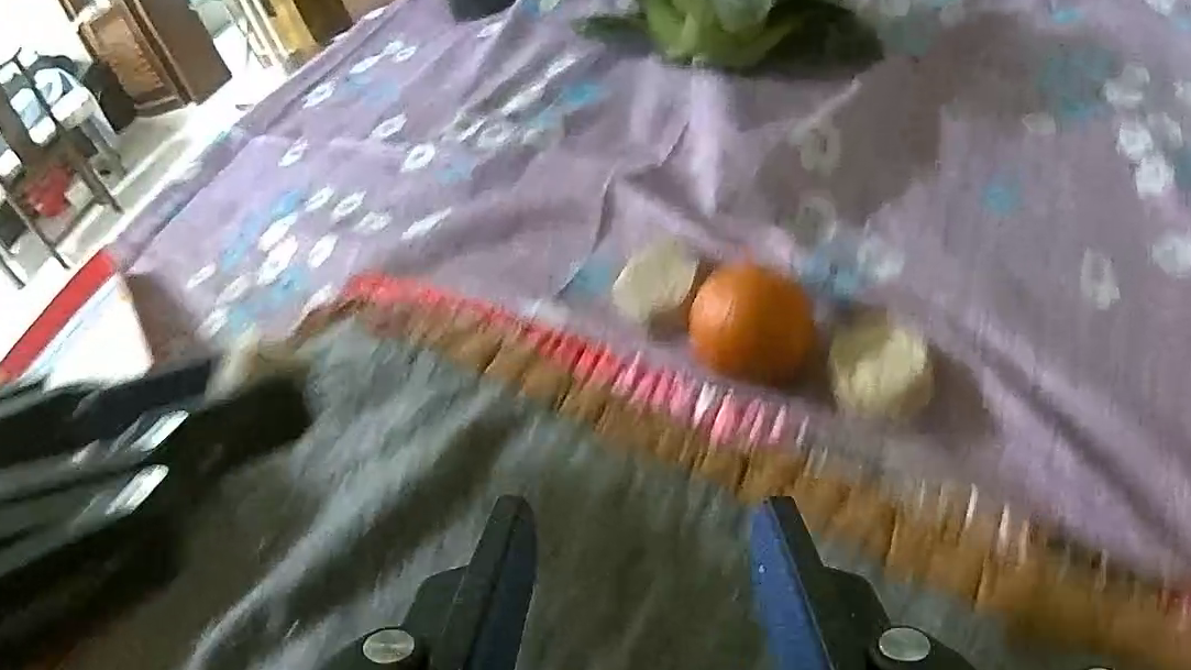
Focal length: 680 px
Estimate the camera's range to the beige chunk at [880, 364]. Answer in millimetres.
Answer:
169 millimetres
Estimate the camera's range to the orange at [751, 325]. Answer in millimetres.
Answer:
174 millimetres
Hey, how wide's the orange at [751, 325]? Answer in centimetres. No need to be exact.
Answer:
3 centimetres
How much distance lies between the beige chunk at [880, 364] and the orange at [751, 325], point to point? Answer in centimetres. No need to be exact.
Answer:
4 centimetres
